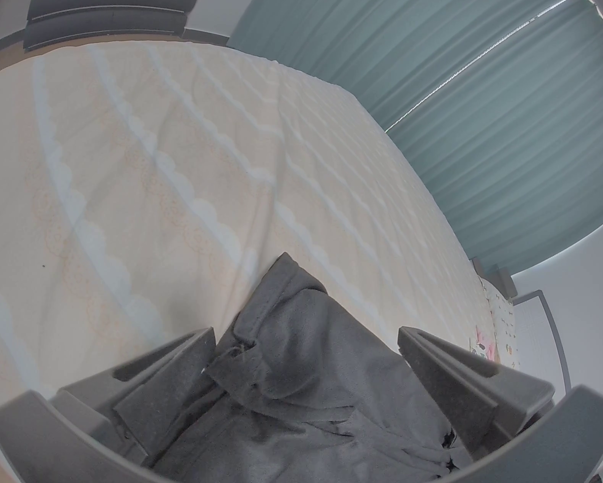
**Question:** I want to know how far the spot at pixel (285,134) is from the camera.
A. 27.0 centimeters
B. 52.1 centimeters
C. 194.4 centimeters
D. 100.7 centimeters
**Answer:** A

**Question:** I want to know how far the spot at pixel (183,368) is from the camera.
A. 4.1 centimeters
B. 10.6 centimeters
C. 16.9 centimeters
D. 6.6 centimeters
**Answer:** D

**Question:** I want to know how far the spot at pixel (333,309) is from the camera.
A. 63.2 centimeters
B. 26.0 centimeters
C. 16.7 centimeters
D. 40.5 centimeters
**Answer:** C

